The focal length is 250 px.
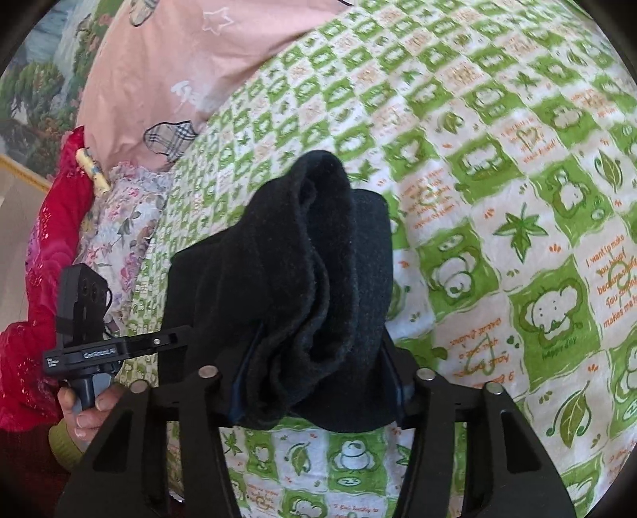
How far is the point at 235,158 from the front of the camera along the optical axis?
0.34 metres

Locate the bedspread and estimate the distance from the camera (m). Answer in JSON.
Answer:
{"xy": [517, 199], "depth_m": 0.095}

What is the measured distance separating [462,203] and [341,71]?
25.0 centimetres

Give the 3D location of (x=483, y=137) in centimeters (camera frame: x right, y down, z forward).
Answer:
(11.1, -8.3, 11.8)

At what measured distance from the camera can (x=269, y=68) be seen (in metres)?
0.32

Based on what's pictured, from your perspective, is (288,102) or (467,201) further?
(288,102)

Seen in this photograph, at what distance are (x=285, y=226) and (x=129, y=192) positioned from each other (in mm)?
696

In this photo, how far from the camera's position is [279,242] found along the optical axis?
10.0 centimetres

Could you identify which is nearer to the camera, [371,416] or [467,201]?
[371,416]

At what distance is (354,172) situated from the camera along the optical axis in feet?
0.62

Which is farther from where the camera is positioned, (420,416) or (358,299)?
(358,299)

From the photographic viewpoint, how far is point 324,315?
0.302ft

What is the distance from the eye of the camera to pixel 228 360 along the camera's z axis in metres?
0.08

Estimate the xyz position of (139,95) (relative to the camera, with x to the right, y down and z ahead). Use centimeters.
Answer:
(-38.9, -37.1, 33.9)

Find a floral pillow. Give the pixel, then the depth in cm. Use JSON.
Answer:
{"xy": [119, 238], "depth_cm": 48.9}

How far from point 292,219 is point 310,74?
304mm

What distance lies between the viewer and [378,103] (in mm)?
202

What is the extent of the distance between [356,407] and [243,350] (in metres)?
0.05

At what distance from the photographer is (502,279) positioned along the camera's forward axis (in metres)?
0.09

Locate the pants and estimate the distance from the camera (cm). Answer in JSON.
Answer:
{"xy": [311, 279], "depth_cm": 9.2}
